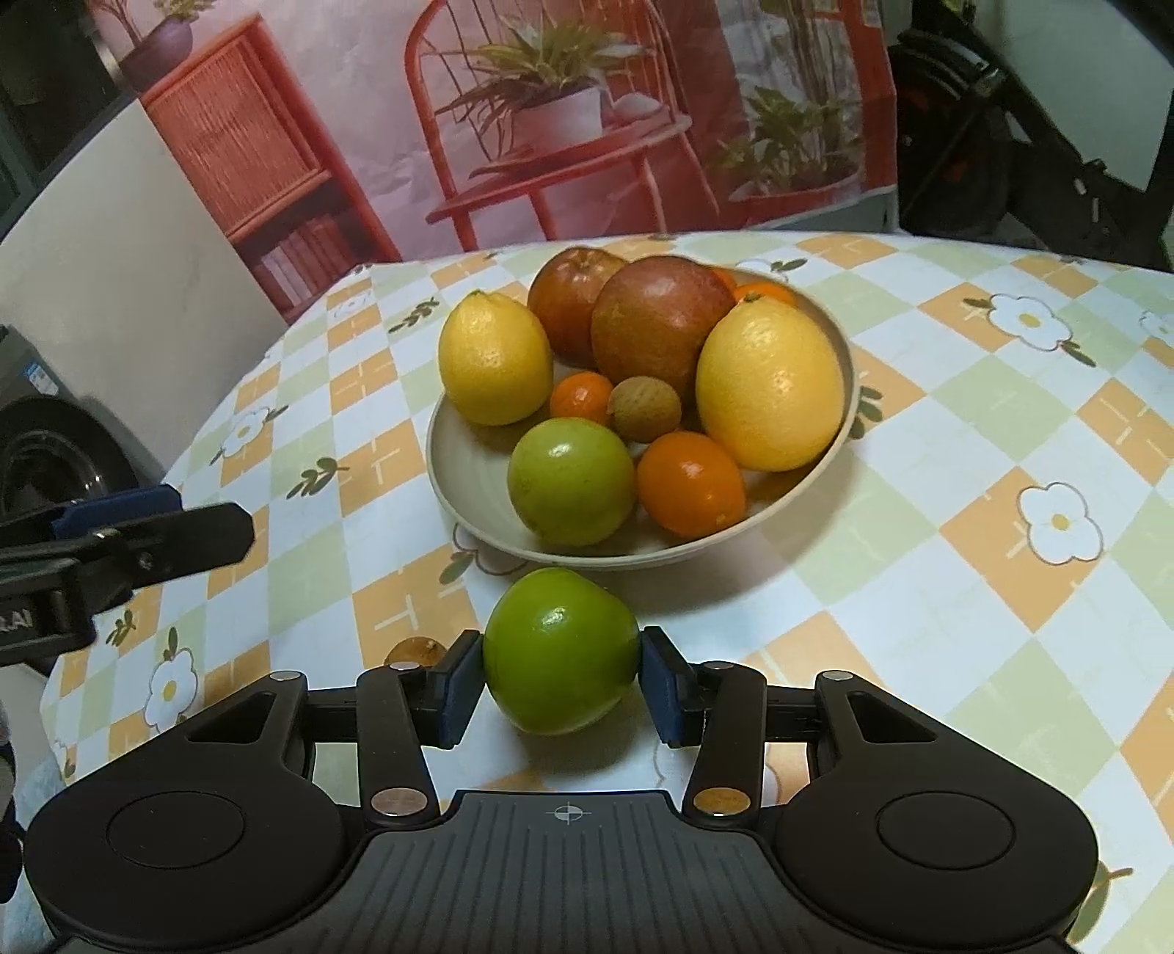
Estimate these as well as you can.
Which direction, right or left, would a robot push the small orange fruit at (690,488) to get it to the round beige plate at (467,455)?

Left.

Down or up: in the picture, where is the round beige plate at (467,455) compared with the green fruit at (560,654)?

Up.

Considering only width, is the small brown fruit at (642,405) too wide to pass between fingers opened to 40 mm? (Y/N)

N.

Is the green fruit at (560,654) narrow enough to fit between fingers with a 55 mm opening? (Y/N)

Y.

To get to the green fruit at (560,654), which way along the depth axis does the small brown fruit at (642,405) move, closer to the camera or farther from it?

Closer.

